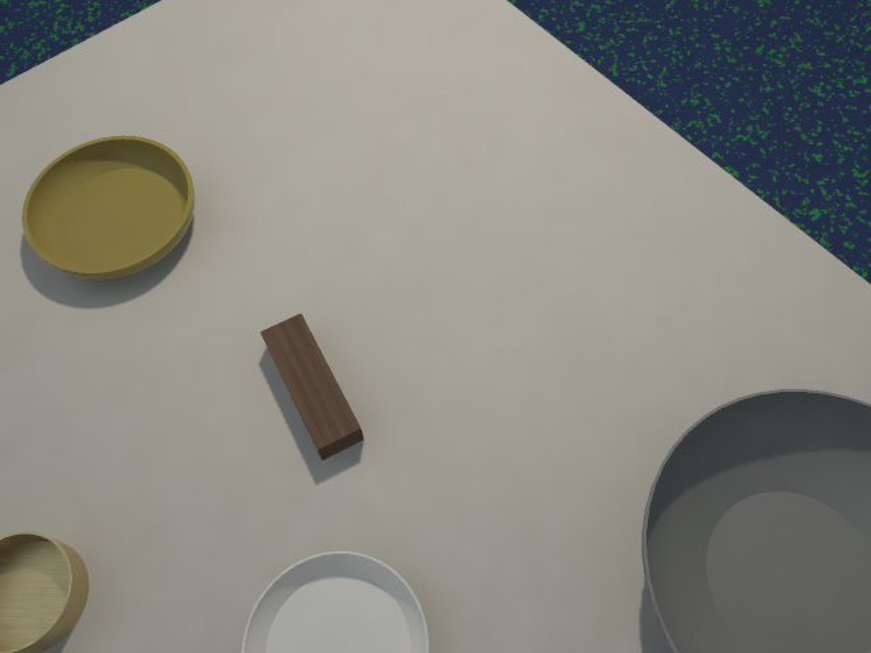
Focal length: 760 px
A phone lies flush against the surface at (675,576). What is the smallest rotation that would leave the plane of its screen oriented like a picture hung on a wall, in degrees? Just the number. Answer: 55
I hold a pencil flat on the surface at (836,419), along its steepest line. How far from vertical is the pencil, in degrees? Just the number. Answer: 33
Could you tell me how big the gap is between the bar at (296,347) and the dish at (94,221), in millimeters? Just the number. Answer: 80
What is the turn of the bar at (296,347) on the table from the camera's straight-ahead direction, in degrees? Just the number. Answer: 28
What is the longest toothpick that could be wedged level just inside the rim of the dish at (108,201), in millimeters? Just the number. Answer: 93
